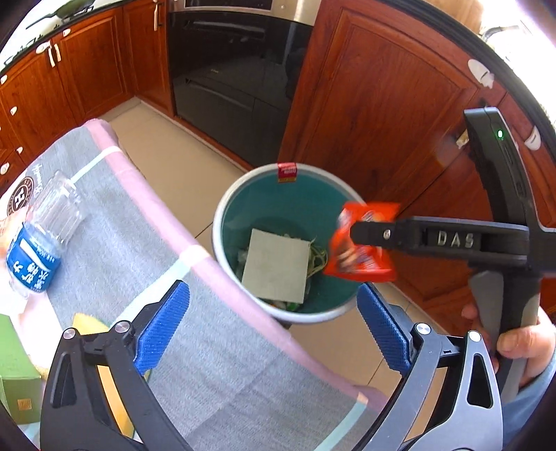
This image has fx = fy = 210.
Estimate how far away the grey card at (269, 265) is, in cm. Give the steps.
Real size ≈ 13.2 cm
Opposite edges: (246, 261), (307, 273)
Size in pixels = √((307 - 246)² + (273 - 261)²) = 62 px
Depth = focal length · real size / size in pixels = 210 · 13.2 / 62 = 44.7 cm
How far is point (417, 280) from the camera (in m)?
0.563
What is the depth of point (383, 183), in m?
0.447
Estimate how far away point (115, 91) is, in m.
0.822
